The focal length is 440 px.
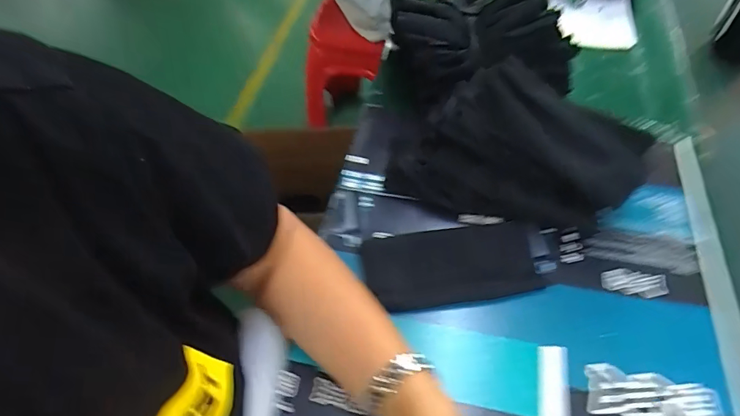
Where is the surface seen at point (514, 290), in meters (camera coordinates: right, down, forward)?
(0.137, 0.078, 0.411)

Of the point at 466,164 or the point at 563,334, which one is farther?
the point at 466,164

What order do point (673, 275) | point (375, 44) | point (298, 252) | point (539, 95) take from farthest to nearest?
point (375, 44)
point (539, 95)
point (673, 275)
point (298, 252)

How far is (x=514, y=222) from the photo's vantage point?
43.6cm

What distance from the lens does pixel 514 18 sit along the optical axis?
18.79 inches

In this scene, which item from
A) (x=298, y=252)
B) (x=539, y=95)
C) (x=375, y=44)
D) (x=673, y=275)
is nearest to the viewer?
(x=298, y=252)

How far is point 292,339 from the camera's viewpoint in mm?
377

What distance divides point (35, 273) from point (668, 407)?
16.84 inches

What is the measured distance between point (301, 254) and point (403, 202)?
0.501ft

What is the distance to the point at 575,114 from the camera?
15.79 inches

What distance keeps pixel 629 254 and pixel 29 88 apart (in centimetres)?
46.8

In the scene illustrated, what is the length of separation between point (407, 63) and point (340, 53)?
25.19 inches

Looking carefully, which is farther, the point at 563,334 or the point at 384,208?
the point at 384,208

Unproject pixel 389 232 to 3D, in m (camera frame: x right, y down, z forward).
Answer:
(0.020, 0.025, 0.446)

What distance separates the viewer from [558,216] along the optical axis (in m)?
0.426

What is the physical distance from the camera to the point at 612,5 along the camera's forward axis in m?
0.626

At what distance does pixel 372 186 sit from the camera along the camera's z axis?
0.485 metres

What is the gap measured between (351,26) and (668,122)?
2.335 ft

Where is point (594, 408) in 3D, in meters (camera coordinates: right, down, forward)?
(0.182, 0.163, 0.354)

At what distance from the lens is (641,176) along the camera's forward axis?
0.385m

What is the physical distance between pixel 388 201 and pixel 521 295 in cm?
16.4

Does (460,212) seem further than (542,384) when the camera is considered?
Yes

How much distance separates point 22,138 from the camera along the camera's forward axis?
0.162 metres
